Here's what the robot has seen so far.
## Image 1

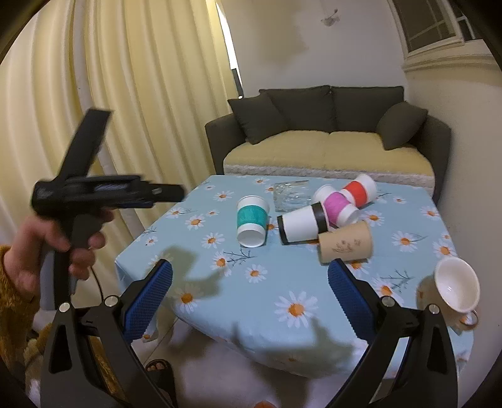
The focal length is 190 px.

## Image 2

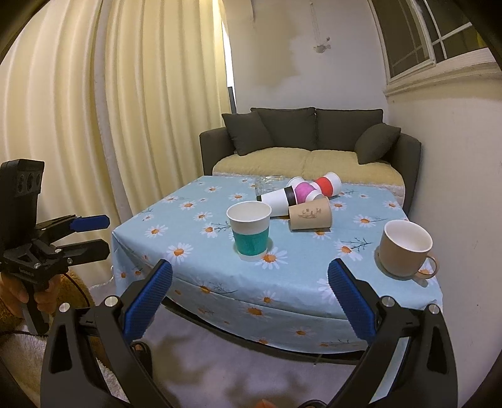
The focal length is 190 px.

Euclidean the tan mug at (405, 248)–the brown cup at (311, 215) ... 0.207 m
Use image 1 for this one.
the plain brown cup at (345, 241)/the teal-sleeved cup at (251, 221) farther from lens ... the teal-sleeved cup
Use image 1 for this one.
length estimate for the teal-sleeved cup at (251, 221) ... 0.110 m
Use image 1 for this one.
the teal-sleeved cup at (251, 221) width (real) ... 0.065 m
